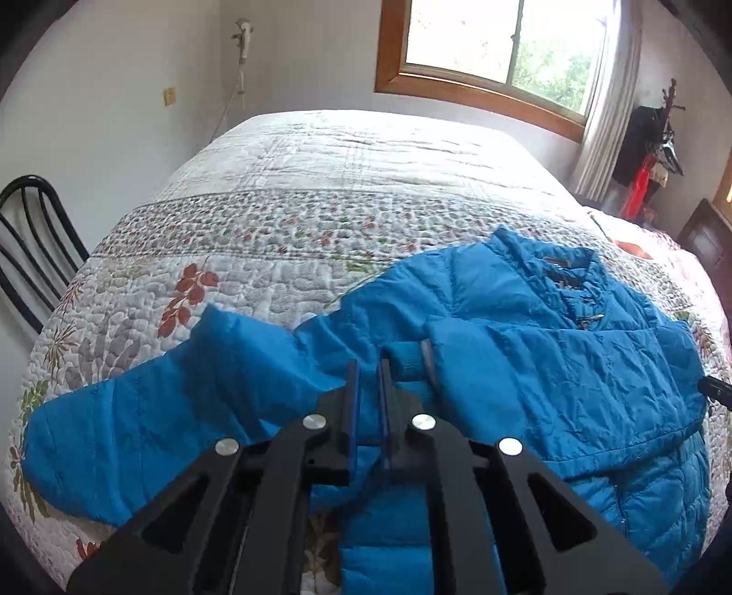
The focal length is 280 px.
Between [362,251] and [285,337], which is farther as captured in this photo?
[362,251]

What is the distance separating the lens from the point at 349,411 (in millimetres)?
85

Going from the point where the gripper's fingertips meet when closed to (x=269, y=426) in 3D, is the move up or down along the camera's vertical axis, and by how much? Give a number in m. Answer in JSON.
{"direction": "down", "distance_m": 0.039}

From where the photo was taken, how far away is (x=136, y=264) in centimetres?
30.1

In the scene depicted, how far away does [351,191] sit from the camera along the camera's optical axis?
417 mm

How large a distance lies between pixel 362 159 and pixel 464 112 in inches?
53.26

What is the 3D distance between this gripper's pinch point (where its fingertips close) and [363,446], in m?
0.049

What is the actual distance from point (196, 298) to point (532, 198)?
59.5 centimetres

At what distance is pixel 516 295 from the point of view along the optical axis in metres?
0.255

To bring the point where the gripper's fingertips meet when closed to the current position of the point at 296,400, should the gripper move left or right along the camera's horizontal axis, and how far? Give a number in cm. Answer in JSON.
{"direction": "left", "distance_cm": 4.2}

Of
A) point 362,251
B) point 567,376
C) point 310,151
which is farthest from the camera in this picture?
point 310,151

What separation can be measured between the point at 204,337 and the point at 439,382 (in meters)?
0.166

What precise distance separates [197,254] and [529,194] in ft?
1.959

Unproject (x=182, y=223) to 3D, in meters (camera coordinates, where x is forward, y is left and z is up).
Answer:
(0.359, 0.288, 0.121)

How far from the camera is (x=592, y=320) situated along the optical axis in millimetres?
249

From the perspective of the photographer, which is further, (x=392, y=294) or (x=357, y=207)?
(x=357, y=207)

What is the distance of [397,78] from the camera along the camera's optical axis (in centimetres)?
126.1

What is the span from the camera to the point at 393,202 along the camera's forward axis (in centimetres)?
39.7

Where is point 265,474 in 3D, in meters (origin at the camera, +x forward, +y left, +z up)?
(0.055, 0.024, -0.041)

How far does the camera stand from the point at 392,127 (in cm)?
70.6

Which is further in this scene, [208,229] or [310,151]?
[310,151]

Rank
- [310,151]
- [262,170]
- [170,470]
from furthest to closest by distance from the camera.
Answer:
[310,151], [262,170], [170,470]

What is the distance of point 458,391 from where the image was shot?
0.565 feet

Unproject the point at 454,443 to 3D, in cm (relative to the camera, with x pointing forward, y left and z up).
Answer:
(6.8, -2.4, -3.9)

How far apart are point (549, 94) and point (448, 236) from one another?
1947 millimetres

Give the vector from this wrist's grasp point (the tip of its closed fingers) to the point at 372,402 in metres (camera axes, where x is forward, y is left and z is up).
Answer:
(0.035, -0.003, -0.027)

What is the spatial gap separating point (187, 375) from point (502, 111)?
1.959 meters
